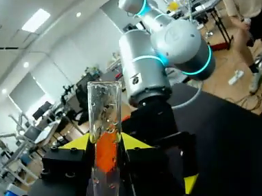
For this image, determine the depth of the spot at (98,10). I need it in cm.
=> 444.1cm.
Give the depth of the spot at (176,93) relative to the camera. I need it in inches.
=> 26.4in.
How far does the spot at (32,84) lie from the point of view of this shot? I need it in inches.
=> 185.2in.
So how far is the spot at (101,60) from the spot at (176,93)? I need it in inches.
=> 182.9in.
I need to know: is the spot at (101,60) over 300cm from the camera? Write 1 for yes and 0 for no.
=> 1
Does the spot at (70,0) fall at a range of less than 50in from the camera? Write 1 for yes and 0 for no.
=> 0
